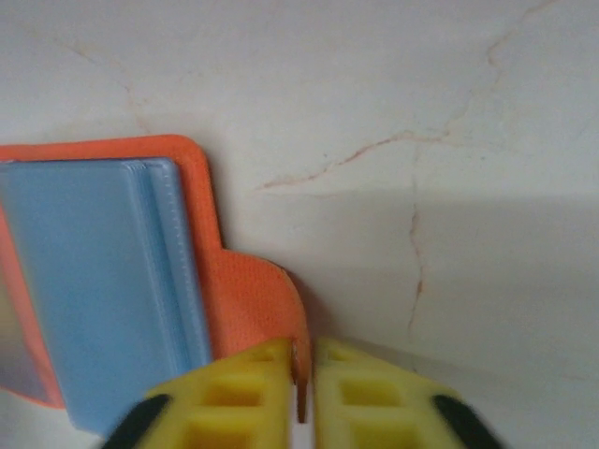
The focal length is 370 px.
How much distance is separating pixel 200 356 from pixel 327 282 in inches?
1.66

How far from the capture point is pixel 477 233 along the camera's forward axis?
0.08 metres

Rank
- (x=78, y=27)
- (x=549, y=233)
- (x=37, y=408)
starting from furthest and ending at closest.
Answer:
(x=37, y=408), (x=78, y=27), (x=549, y=233)

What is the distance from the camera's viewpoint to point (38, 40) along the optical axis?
100 mm

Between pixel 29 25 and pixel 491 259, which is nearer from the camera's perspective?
pixel 491 259

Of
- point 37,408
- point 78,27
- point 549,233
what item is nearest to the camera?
point 549,233

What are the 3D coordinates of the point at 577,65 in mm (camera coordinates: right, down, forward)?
(49, -28, 64)

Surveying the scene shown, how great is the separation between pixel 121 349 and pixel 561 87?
12.5 centimetres

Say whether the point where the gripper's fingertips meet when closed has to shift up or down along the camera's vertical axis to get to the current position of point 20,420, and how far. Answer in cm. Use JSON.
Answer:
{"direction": "down", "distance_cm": 5.9}

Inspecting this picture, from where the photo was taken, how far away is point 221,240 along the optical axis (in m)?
0.10

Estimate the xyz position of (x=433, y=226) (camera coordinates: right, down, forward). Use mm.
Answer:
(30, 1, 80)

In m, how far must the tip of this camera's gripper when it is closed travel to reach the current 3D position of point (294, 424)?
0.03

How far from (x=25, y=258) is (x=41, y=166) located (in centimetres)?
3.3

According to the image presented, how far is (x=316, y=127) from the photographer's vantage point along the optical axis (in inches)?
3.24

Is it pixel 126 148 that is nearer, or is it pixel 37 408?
pixel 126 148

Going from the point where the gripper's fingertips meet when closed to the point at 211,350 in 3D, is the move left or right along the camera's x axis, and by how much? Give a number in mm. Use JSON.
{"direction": "left", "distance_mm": 26}

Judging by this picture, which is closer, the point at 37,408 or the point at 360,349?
the point at 360,349

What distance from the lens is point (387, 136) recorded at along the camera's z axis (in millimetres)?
78

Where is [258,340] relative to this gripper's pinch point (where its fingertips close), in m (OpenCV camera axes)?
(-0.012, -0.002, 0.007)

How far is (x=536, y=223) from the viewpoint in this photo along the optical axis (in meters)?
0.07

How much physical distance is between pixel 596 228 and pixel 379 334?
51mm

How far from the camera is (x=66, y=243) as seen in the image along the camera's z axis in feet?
0.34

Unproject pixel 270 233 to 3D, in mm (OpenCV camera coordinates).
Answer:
(-7, 2, 95)

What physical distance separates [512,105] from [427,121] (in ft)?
0.05

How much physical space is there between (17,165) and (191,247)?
56mm

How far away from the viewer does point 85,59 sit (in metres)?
0.10

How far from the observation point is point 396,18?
0.231ft
